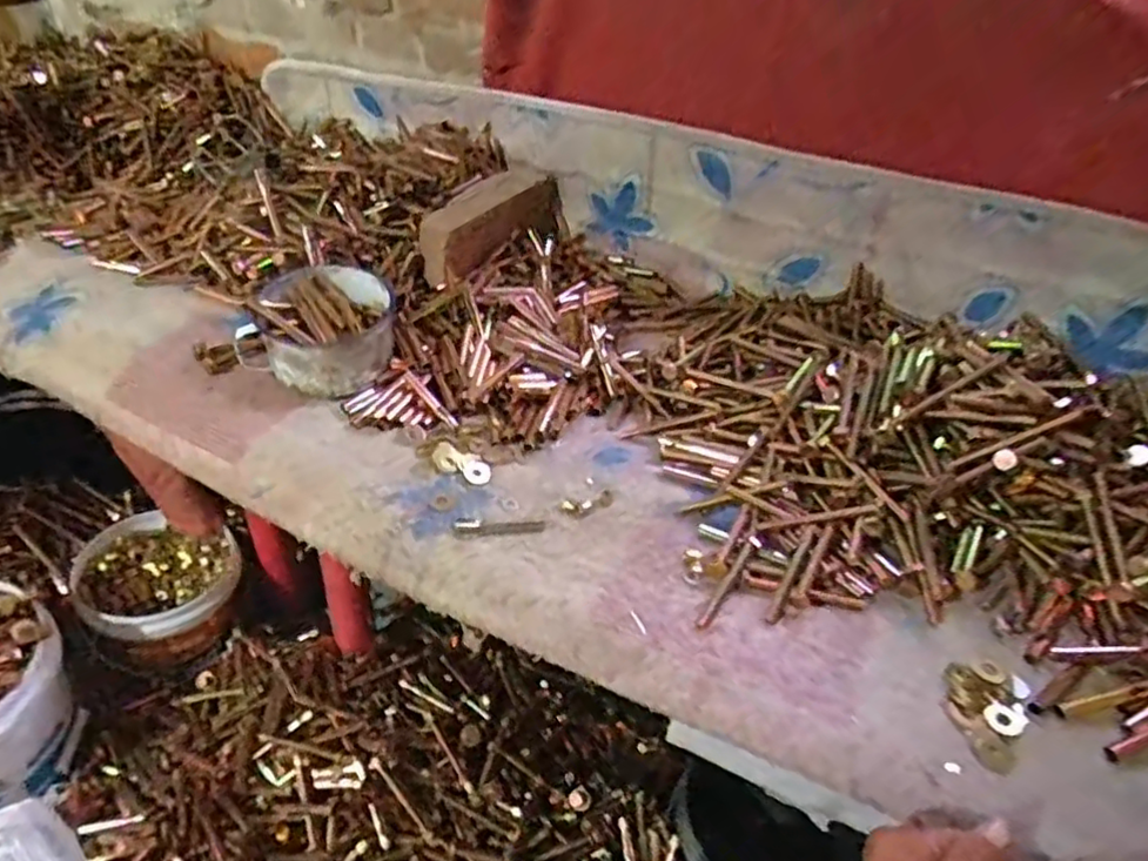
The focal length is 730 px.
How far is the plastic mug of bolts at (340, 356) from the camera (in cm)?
83.0
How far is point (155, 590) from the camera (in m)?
1.02
